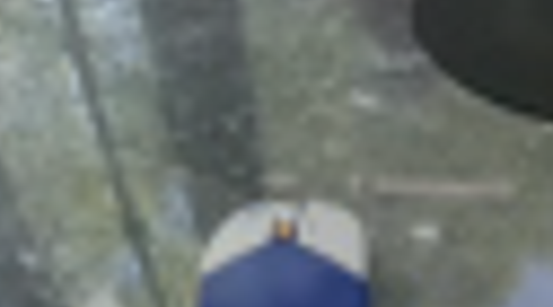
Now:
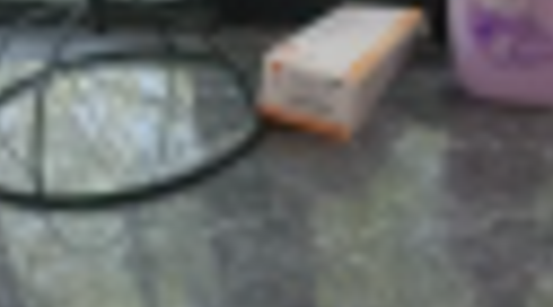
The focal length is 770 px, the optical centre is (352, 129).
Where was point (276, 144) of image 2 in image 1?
out of view
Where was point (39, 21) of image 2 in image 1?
out of view
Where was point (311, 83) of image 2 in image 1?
out of view
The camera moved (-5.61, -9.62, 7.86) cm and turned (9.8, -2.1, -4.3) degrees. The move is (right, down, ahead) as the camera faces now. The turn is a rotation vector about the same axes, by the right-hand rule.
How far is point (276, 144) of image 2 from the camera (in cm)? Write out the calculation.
Match in image 1: out of view, so can't triangulate
Depth by eye ≈ 57.7 cm
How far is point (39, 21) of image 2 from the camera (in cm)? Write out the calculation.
Match in image 1: out of view, so can't triangulate
Depth by eye ≈ 82.2 cm
